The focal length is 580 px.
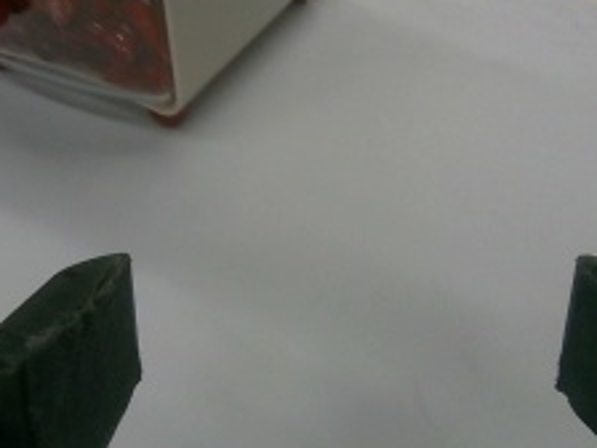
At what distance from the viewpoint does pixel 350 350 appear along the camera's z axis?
17.5 cm

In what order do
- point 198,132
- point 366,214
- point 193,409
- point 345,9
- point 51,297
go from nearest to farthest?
point 51,297 < point 193,409 < point 366,214 < point 198,132 < point 345,9

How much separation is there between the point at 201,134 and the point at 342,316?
0.102 metres

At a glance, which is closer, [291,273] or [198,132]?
[291,273]

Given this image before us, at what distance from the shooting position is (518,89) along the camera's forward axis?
0.896 feet

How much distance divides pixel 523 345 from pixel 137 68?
0.162 meters

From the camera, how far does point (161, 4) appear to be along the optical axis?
189mm

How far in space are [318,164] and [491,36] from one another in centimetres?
14.0

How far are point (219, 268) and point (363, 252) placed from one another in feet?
0.163

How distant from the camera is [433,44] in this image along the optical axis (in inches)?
11.68

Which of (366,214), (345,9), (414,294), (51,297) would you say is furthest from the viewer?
(345,9)

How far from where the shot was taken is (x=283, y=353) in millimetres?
173

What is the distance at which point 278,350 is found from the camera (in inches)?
6.85

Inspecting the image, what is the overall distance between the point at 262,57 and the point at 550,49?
0.147m

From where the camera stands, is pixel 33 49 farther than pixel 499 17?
No

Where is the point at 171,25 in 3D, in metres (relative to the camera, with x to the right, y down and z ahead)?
(-0.042, -0.066, 0.196)

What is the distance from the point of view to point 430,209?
217 millimetres

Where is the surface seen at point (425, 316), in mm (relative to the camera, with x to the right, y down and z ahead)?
(40, 30, 185)

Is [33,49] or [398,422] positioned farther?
[33,49]

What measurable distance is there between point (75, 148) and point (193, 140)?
0.046 m

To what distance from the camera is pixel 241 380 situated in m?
0.167

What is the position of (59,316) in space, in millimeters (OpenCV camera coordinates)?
(-31, 12, 74)

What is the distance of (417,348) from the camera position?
177 millimetres
